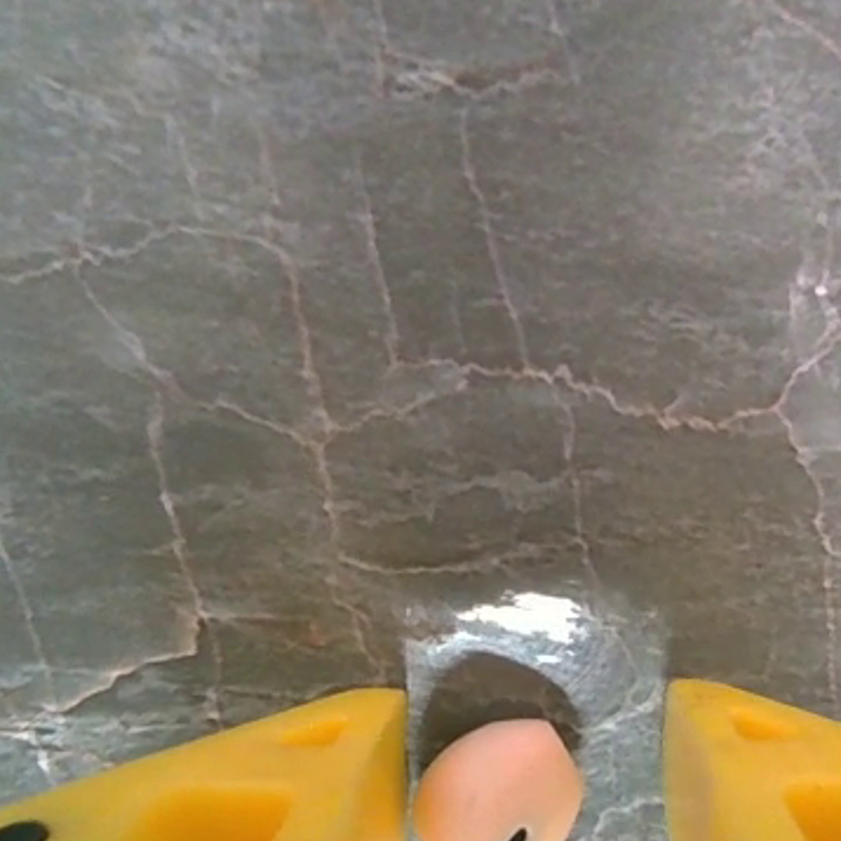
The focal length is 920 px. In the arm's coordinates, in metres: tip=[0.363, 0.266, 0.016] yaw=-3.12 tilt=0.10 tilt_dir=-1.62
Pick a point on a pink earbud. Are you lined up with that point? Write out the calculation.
Pink earbud: pixel (496, 804)
Where the gripper would land: (539, 720)
Error right in the picture ~ -0.004 m
Error up in the picture ~ -0.002 m
Picture right, in the arm's axes = (cos(yaw), sin(yaw)) = (cos(-3.12), sin(-3.12)) = (-1.000, -0.022)
Picture up, in the arm's axes = (-sin(yaw), cos(yaw)) = (0.022, -1.000)
Move = error right * picture right + error up * picture up = -0.004 * (-1.000, -0.022) + (-0.002) * (0.022, -1.000) = (0.004, 0.002) m
Goal = tip + move = (0.363, 0.266) + (0.004, 0.002) = (0.367, 0.268) m
Length of the move = sqrt(0.004**2 + 0.002**2) = 0.004 m
Lined up (within 0.02 m)? 0.004 < 0.02, so yes
